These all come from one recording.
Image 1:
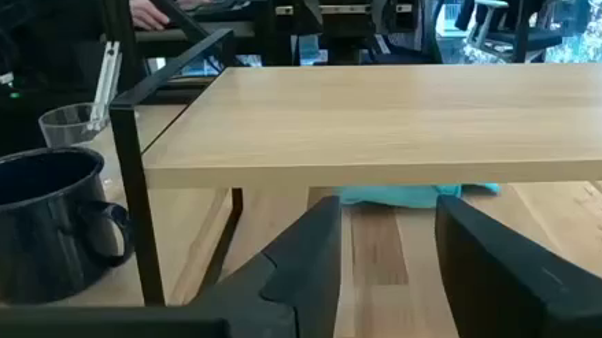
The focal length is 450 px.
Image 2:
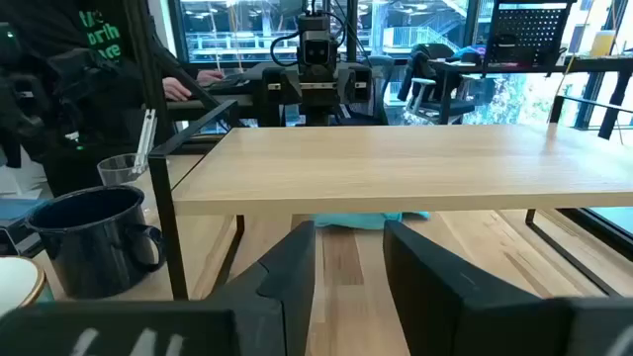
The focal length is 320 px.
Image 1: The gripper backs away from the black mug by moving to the right.
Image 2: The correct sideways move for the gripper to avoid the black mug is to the right.
